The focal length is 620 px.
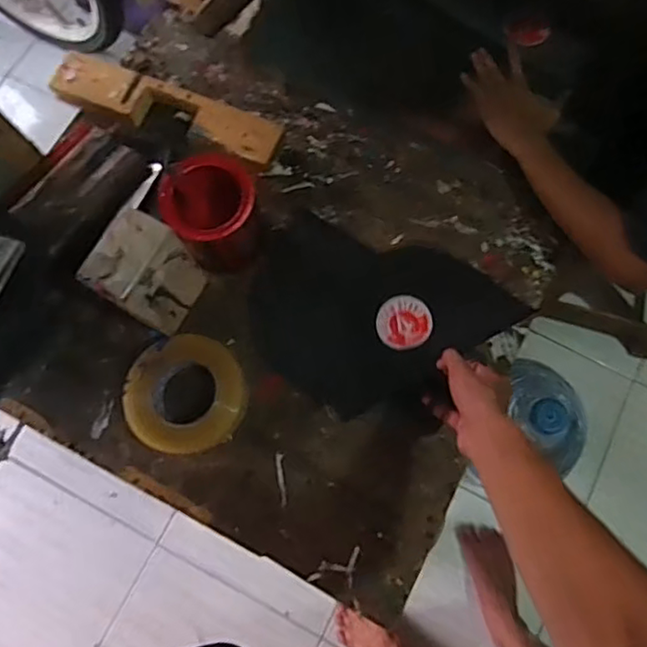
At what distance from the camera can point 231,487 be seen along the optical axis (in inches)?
31.49

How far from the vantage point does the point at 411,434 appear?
80.4cm

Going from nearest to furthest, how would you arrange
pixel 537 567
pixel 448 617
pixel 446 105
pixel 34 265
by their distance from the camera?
pixel 537 567, pixel 34 265, pixel 446 105, pixel 448 617

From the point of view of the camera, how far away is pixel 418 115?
1220mm

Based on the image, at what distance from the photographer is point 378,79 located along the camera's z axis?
3.949ft

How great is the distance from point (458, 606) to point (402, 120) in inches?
40.23

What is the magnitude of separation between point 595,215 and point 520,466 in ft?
1.233

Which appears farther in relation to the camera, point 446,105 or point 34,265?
point 446,105

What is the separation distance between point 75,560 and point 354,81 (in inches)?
46.25

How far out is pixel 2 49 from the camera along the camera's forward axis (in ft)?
5.803

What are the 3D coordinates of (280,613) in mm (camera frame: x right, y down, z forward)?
(-88, 609, 1375)

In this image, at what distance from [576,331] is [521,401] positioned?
1.923ft

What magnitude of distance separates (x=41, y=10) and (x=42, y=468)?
45.85 inches

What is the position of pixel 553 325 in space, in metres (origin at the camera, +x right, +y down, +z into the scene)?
(0.568, 0.003, 1.480)

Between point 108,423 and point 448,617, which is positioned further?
point 448,617

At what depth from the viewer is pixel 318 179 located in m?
0.883

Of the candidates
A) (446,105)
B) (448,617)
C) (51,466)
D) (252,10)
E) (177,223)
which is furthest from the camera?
(51,466)

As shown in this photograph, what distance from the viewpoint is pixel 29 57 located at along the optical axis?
5.640 feet

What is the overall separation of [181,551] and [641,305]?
1.227 meters

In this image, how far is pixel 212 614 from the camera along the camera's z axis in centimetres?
139.8

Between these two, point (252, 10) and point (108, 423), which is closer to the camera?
point (108, 423)

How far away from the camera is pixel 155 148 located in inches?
35.58

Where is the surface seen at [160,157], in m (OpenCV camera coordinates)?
(-0.235, -0.242, 0.896)
